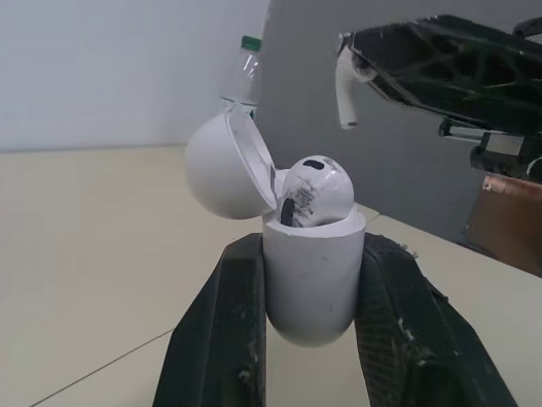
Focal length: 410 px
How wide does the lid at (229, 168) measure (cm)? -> 1.8
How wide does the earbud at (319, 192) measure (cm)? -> 1.3
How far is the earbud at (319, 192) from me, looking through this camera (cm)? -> 7.5
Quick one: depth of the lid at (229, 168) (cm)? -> 7.4
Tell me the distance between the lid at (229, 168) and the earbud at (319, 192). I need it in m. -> 0.017
